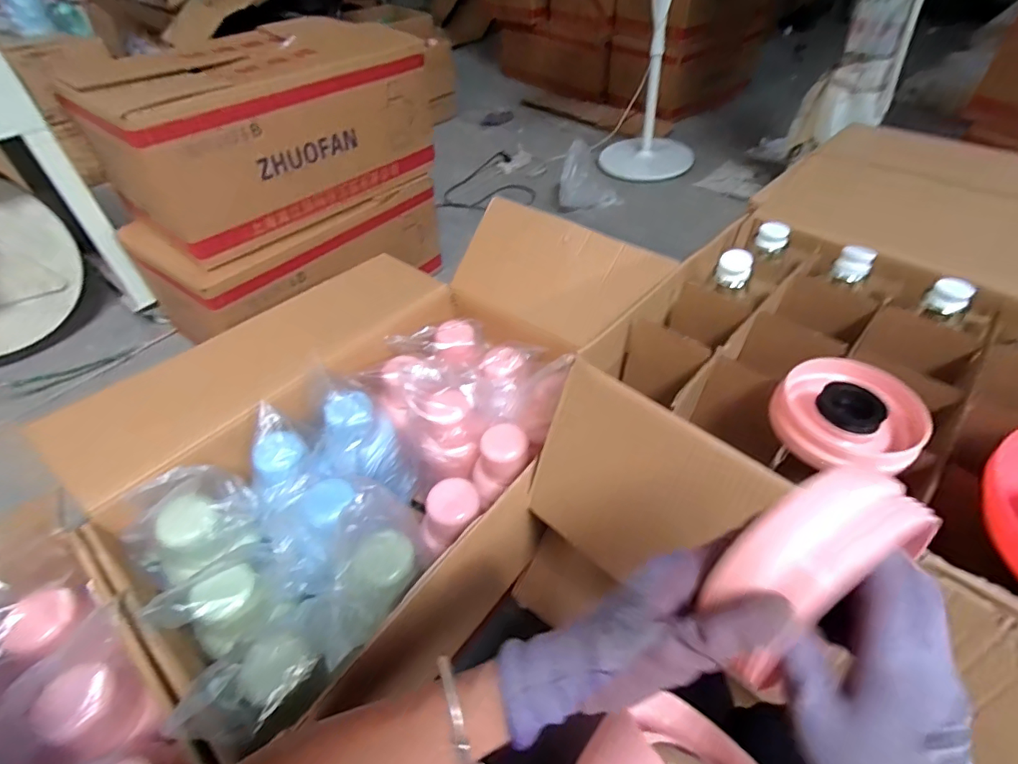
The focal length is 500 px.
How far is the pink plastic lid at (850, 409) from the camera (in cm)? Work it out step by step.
Edge pixels: (767, 416), (931, 416)
Real size ≈ 16.7 cm
Size in the image = 931 − 767 = 164 px
Distance = focal length × real size / size in the image = 500 × 16.7 / 164 = 50.9 cm
